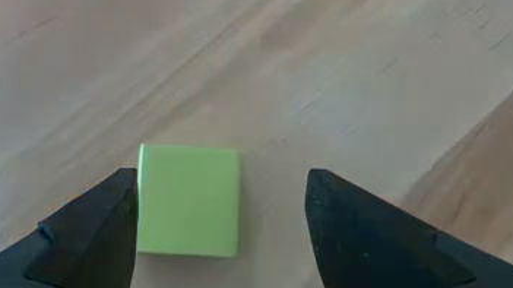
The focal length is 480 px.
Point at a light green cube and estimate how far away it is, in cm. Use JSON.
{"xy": [187, 199], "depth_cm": 14.8}
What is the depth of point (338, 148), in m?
0.158
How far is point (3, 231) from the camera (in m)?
0.148
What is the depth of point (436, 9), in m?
0.166
